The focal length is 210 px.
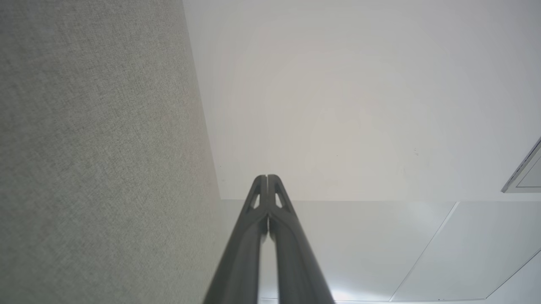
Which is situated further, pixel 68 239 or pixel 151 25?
pixel 151 25

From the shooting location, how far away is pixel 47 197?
127 millimetres

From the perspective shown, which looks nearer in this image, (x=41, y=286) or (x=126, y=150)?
(x=41, y=286)

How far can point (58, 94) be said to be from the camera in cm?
13.2

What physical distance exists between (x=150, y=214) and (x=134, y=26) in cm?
20.1

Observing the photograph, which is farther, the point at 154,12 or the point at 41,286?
the point at 154,12

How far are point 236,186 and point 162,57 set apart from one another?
1.897ft

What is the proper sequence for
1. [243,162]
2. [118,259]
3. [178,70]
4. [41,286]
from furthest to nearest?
[243,162] > [178,70] > [118,259] > [41,286]

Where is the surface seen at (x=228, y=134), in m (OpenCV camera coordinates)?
(-0.128, -0.036, 0.665)

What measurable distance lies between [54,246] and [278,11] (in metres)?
0.541

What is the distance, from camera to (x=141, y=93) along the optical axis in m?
0.218

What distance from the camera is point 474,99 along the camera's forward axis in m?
0.525

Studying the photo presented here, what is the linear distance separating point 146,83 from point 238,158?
49.4 cm

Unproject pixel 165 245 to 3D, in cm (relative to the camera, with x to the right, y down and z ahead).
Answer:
(-13.5, 13.0, 26.9)

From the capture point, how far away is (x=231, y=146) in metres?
0.688

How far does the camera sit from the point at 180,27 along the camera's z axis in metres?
0.320

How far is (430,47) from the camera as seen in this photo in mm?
475

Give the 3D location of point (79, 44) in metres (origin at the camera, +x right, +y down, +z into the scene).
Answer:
(-0.138, -0.073, 0.146)

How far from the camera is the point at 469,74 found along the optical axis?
1.628ft

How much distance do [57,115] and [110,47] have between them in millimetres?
77

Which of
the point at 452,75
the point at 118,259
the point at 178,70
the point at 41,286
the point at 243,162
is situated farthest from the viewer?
the point at 243,162

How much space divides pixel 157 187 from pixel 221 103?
0.404 metres

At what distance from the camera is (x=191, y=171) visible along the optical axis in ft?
1.176
